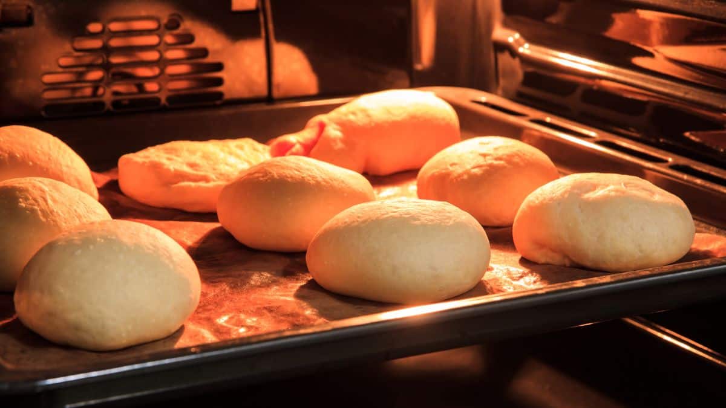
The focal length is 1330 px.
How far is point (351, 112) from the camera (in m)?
1.040
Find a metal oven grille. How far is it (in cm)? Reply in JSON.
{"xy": [132, 69], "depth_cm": 103.0}
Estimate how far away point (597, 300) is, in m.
0.761
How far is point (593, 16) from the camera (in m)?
0.987
